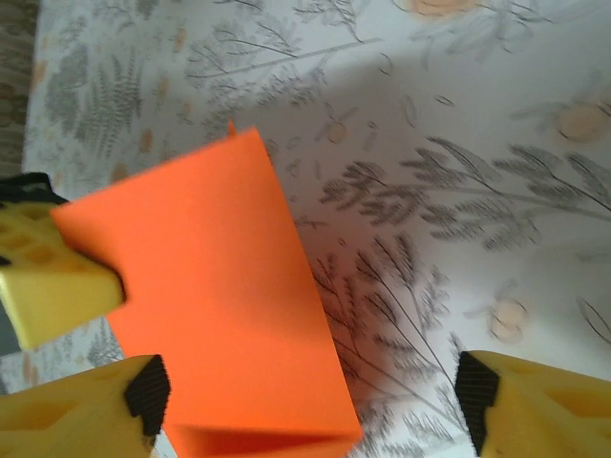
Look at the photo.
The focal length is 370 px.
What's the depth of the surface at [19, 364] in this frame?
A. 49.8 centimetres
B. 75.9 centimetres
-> A
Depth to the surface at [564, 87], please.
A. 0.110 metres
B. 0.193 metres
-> A
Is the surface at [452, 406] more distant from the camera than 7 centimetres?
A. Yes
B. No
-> A
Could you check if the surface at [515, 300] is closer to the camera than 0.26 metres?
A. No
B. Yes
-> B
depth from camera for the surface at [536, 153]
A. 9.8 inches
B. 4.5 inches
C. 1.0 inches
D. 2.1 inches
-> B
